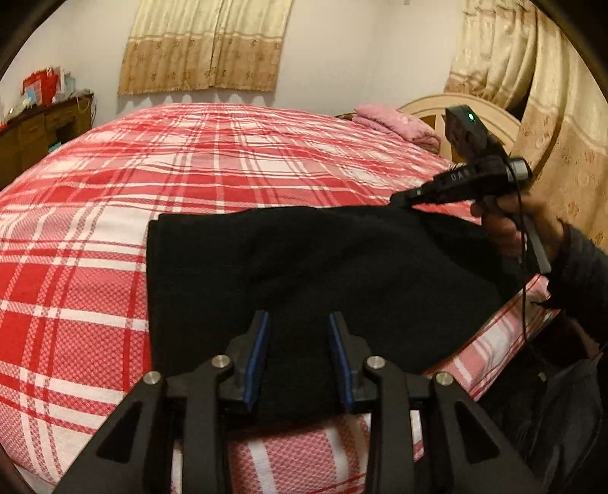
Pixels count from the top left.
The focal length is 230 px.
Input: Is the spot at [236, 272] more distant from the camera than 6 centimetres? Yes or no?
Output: yes
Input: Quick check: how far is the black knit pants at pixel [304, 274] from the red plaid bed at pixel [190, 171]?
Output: approximately 19.8 centimetres
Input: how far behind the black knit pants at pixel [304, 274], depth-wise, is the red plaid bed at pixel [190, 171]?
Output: approximately 9.9 centimetres
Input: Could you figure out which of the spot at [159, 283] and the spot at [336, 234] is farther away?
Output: the spot at [336, 234]
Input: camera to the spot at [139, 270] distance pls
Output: approximately 11.7 centimetres
